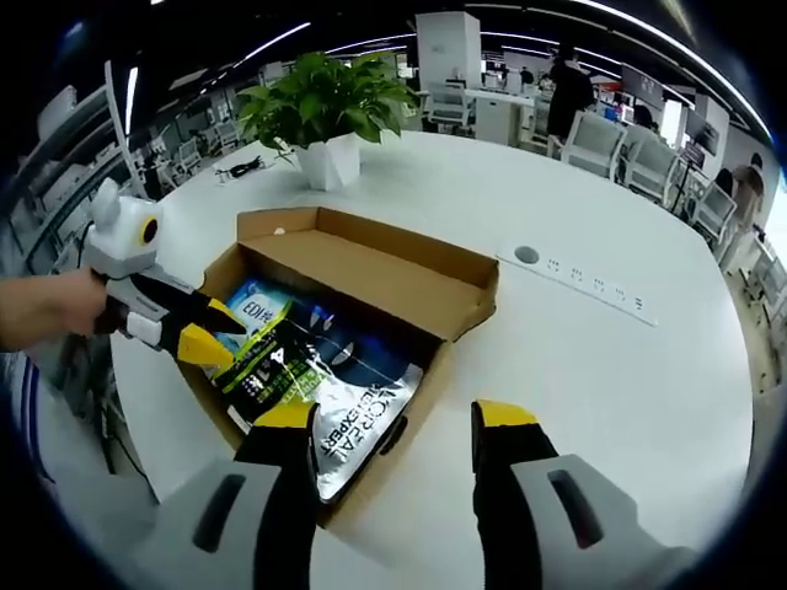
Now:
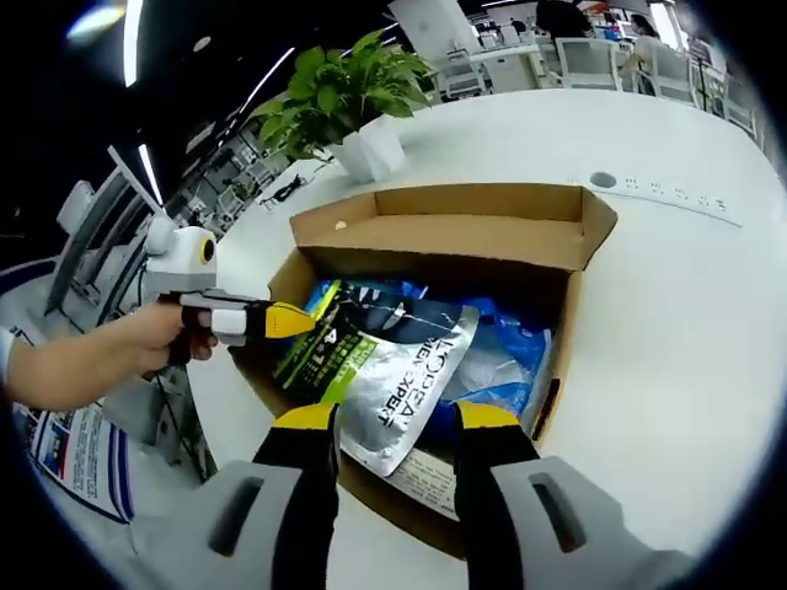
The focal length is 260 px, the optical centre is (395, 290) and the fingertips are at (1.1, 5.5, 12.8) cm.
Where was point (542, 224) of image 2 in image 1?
[451, 283]
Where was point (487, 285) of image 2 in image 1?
[381, 328]
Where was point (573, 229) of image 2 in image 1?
[475, 295]
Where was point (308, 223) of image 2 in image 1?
[251, 222]
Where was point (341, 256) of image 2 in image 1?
[271, 264]
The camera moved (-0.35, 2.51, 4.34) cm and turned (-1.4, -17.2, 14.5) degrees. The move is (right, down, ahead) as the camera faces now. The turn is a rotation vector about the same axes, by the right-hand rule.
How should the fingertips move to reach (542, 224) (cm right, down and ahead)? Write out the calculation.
Match in image 1: (451, 283)
Lens distortion: too large to triangulate
Estimated depth ~ 22.5 cm
Right of the camera ~ 14.9 cm
Down from the camera ~ -6.7 cm
Offset = (right, down, depth) - fingertips = (14.9, -6.7, 22.5) - (1.1, 5.5, 12.8) = (13.8, -12.2, 9.7) cm
Is that point where the fingertips would close? no
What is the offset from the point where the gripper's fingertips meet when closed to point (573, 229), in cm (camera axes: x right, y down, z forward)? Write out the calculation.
Match in image 1: (475, 295)
Lens distortion: too large to triangulate
Estimated depth ~ 19.4 cm
Right of the camera ~ 16.5 cm
Down from the camera ~ -5.7 cm
Offset = (right, down, depth) - fingertips = (16.5, -5.7, 19.4) - (1.1, 5.5, 12.8) = (15.4, -11.2, 6.6) cm
Is that point where the fingertips would close? no
